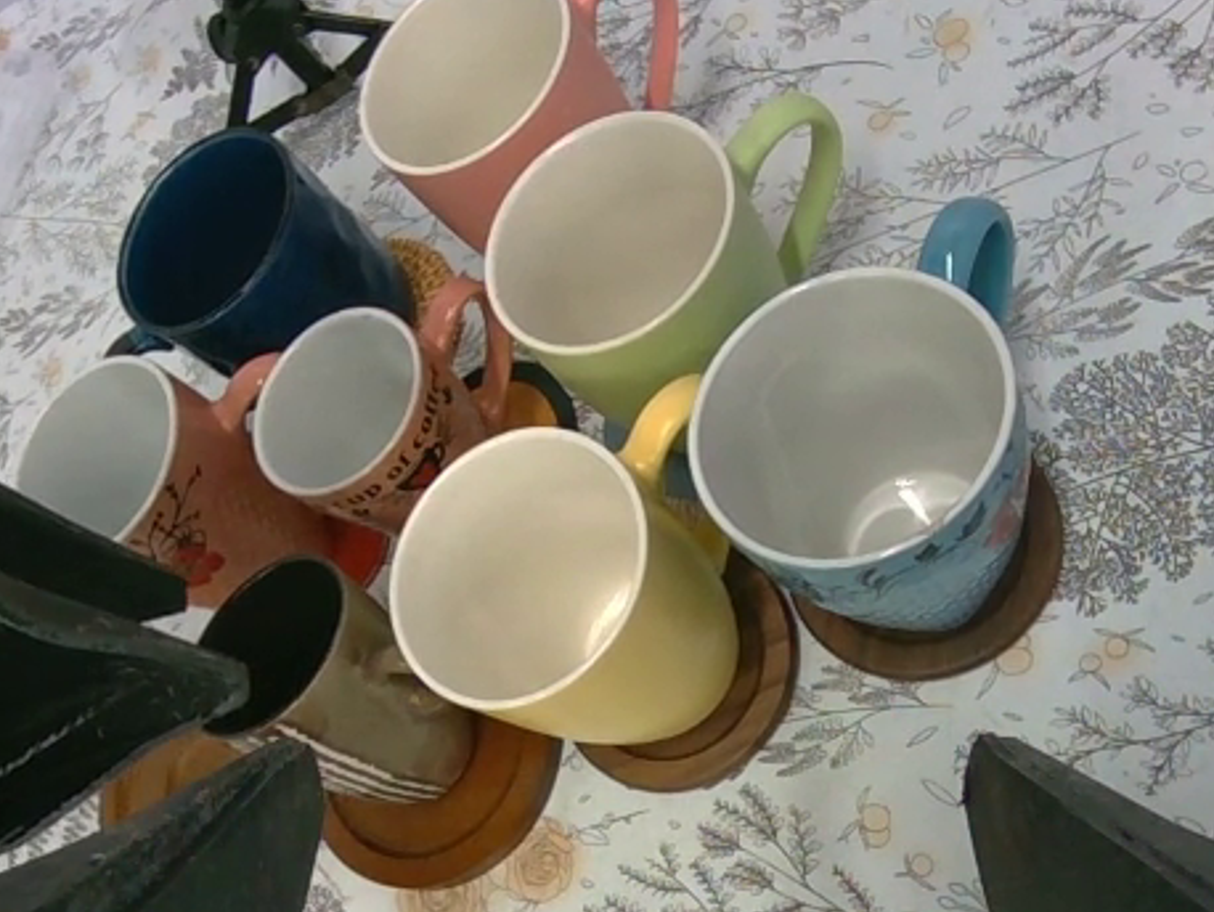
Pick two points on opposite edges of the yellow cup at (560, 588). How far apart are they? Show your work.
Actual size ≈ 9.0 cm
Edges: (529, 429), (591, 741)
Size in the image = √((591 - 529)² + (741 - 429)²) = 318 px
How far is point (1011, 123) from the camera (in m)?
0.41
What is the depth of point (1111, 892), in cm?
10.4
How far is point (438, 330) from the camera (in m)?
0.40
